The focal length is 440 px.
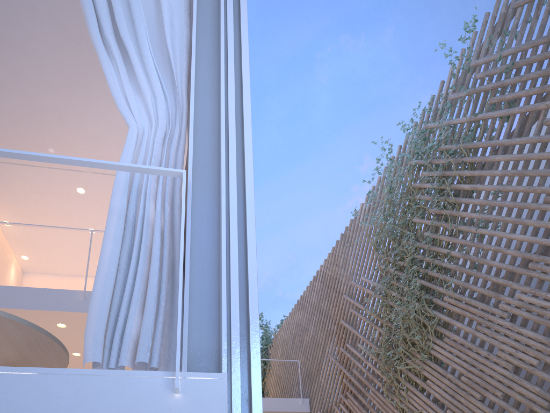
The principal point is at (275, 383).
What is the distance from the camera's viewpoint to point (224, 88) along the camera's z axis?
1.20 m

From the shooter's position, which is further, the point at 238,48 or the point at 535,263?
the point at 535,263

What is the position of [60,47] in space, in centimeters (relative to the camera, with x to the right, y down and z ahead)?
(-120, -187, 246)

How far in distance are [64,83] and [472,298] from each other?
9.28 ft

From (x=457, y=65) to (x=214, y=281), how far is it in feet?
10.1

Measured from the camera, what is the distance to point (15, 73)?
2582 millimetres

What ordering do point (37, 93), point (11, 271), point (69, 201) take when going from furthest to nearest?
point (11, 271), point (69, 201), point (37, 93)

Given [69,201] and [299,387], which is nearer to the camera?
[69,201]

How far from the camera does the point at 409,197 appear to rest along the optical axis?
3.35 metres

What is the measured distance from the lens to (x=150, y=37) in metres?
1.43

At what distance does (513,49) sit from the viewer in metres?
2.46

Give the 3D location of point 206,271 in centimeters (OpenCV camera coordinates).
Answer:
(-16, -27, 105)

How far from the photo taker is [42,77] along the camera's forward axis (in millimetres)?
2608

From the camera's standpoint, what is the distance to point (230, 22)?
129 cm

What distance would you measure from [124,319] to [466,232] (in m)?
2.53

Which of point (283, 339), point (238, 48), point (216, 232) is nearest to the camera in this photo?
point (216, 232)

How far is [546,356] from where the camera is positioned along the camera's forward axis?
214 centimetres

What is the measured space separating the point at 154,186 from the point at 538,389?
1.97m

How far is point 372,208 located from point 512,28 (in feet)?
5.35

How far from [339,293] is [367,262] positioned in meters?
0.56

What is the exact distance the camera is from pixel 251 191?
1071 millimetres

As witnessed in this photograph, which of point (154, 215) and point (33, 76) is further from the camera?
point (33, 76)

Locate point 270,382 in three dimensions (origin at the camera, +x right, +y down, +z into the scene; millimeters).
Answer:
(-71, -28, 6844)
